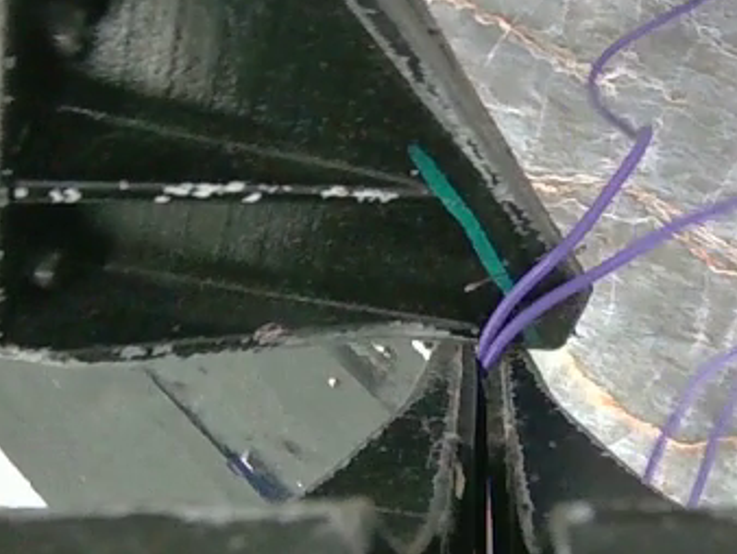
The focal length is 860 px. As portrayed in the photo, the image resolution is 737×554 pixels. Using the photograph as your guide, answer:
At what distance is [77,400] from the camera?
259 mm

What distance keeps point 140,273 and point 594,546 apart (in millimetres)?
86

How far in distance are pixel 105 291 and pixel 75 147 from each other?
2.1 centimetres

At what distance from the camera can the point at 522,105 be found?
0.203m

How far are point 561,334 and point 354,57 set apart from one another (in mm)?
54

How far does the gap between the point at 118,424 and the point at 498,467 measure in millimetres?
183

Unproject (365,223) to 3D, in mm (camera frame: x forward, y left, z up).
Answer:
(110, 0, 7)

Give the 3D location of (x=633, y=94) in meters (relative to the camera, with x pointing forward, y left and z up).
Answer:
(0.191, -0.062, 0.042)

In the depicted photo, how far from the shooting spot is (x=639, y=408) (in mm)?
193

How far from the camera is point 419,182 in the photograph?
0.346ft

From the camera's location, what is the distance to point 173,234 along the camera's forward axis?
108mm

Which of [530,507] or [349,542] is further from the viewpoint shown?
[530,507]

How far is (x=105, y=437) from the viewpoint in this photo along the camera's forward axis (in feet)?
0.837

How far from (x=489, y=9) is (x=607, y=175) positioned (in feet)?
0.167

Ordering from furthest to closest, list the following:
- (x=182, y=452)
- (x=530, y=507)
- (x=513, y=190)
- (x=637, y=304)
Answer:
(x=182, y=452), (x=637, y=304), (x=513, y=190), (x=530, y=507)

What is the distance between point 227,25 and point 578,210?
12.6 centimetres

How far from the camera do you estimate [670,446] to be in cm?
19.0

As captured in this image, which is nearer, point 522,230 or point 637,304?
point 522,230

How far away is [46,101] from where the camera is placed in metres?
0.091

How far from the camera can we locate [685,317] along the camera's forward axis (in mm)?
188

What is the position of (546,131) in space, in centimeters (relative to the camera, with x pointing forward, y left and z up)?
(20.1, -4.3, 3.5)

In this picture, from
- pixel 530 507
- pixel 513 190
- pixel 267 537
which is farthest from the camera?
pixel 513 190

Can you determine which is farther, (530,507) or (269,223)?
(269,223)
